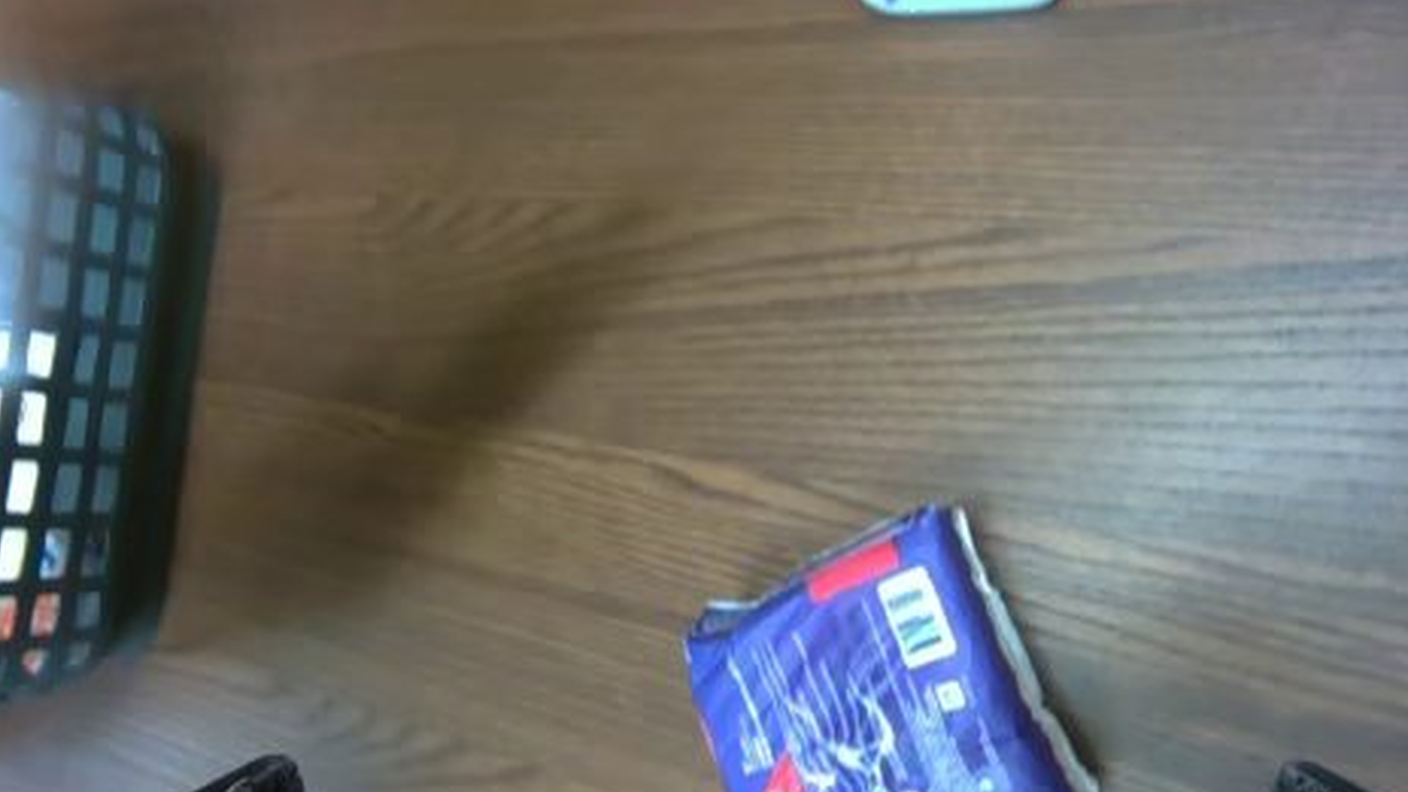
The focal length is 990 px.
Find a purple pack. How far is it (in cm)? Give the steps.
Location: (905, 781)
Edges: (726, 785), (1028, 664)
Span in pixels = sqrt((1028 - 726)^2 + (785 - 664)^2) = 325 px
Physical span: about 12.5 cm
Distance from the camera = focal length * physical span / span in pixels = 990 * 12.5 / 325 = 38.1 cm
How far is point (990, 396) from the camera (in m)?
0.413
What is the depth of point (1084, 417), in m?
0.396
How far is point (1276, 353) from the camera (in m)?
0.369
